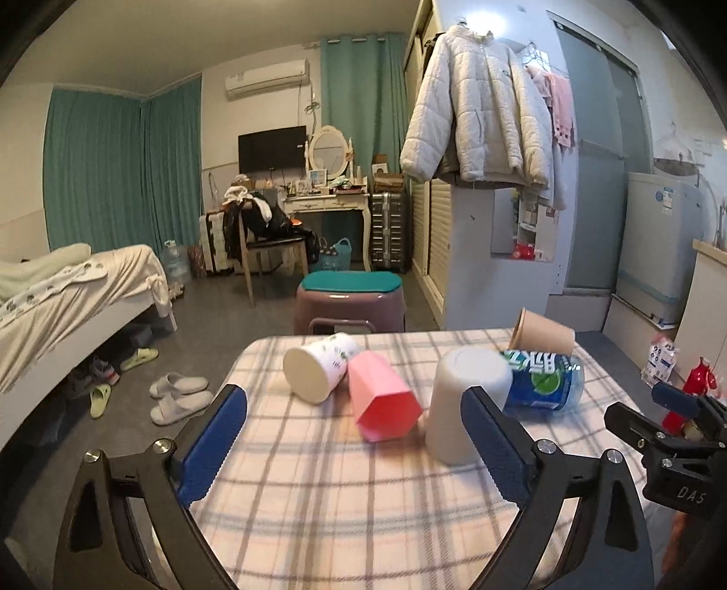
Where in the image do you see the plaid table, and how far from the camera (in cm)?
column 341, row 499, 20 cm

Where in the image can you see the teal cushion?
column 352, row 282

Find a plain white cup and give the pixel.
column 451, row 405

